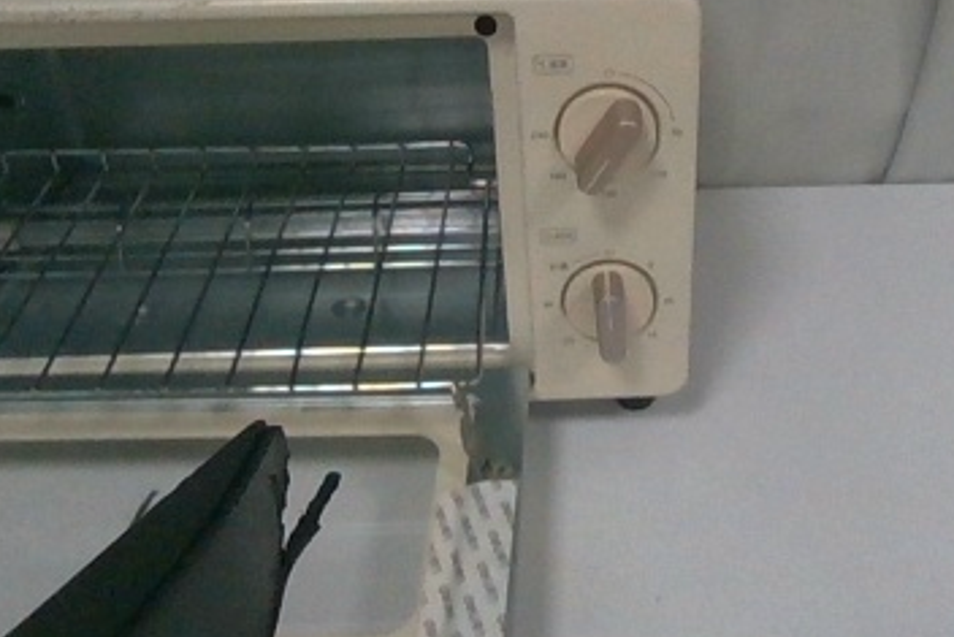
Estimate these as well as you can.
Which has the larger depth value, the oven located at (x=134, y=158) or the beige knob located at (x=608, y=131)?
oven
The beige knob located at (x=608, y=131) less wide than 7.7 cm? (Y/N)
Y
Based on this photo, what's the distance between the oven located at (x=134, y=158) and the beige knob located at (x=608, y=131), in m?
0.275
